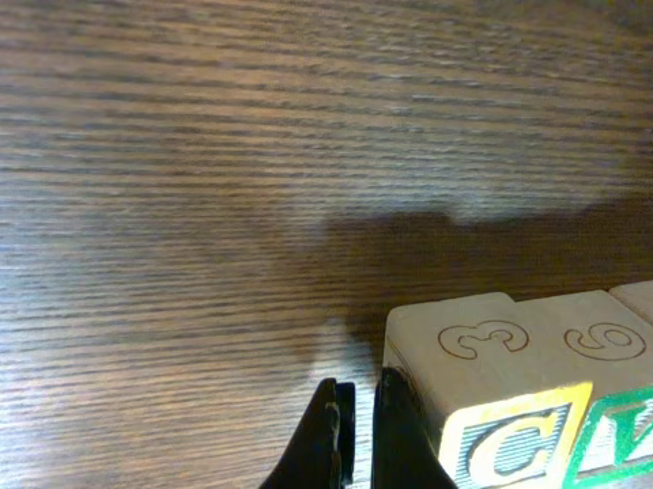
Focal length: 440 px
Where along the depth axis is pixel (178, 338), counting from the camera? Estimated at 3.5 inches.
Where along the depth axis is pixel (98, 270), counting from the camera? Estimated at 3.2 inches.
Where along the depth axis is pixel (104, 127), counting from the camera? Estimated at 2.8 inches.
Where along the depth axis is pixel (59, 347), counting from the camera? Estimated at 3.4 inches.
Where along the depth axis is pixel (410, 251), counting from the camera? Estimated at 3.6 inches.
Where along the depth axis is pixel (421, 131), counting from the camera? Estimated at 3.2 inches.
